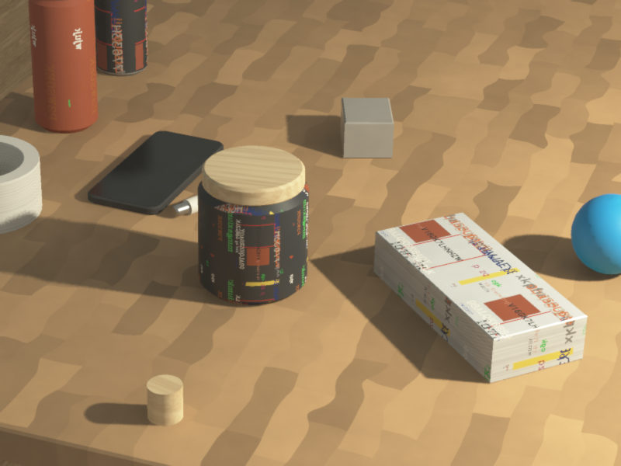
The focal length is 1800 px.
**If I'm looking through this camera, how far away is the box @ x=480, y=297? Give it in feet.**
4.6

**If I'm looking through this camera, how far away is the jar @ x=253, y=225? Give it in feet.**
4.6

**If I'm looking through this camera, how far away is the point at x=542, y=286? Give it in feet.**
4.6

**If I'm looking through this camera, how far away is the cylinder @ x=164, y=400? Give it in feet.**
4.2

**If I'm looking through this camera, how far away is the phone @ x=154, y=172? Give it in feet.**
5.4

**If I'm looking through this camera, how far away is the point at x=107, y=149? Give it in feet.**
5.5

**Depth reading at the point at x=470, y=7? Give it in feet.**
6.7

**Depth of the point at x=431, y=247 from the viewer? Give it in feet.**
4.8

